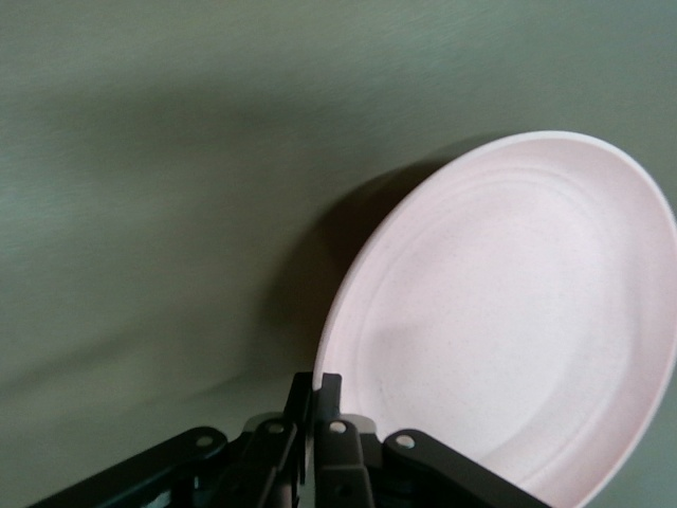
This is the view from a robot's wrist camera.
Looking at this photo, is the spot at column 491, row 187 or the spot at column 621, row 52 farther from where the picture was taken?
the spot at column 621, row 52
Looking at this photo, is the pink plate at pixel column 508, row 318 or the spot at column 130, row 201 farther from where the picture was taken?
the pink plate at pixel column 508, row 318
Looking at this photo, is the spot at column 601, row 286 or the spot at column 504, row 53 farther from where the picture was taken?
the spot at column 601, row 286
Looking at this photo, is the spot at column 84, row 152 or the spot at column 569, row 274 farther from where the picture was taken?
the spot at column 569, row 274
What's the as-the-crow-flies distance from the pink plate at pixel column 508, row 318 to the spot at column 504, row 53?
0.123 meters
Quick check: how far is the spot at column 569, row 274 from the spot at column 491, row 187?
0.071 meters
